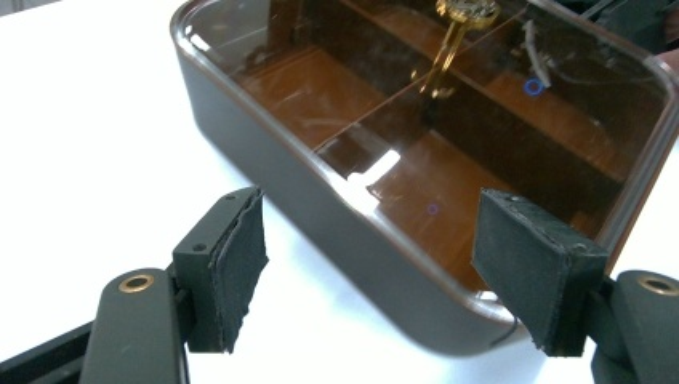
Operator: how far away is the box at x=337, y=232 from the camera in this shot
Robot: about 16.5 cm
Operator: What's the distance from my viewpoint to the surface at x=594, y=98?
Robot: about 27.6 cm
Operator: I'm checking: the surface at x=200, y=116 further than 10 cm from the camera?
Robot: yes
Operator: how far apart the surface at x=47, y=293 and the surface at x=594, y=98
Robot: about 38.3 cm
